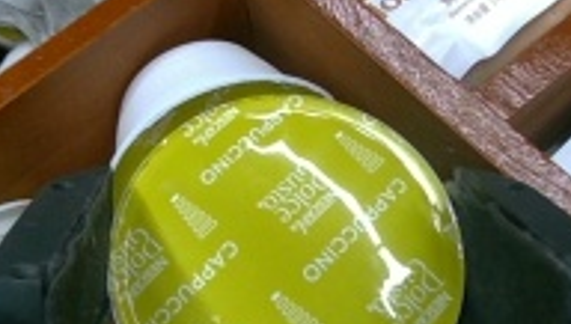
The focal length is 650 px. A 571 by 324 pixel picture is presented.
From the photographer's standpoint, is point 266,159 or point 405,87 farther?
point 405,87

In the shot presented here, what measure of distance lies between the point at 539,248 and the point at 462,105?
4.2cm

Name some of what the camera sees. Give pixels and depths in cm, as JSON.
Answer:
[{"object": "box", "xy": [337, 4], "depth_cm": 12.1}, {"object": "capsule", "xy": [284, 266], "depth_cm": 8.4}]

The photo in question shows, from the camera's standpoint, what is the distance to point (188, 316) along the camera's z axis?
8.2 cm

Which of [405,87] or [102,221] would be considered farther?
[405,87]

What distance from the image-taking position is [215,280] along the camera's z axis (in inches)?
3.30

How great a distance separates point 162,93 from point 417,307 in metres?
0.06

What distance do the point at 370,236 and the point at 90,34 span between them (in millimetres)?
70

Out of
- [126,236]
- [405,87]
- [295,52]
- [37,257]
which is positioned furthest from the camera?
[295,52]

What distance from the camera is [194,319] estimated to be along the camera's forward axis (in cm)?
8.2

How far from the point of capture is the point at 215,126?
0.299ft

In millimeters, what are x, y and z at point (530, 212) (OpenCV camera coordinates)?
(29, 6, 79)

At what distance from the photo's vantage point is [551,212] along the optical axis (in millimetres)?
79

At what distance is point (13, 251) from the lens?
0.07 meters

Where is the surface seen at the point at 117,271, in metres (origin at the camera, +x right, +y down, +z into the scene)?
(-0.023, 0.015, 0.086)

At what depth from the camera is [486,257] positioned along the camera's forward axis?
8.2 centimetres

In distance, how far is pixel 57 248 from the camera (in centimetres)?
7.0

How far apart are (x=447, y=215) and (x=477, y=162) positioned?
25 millimetres
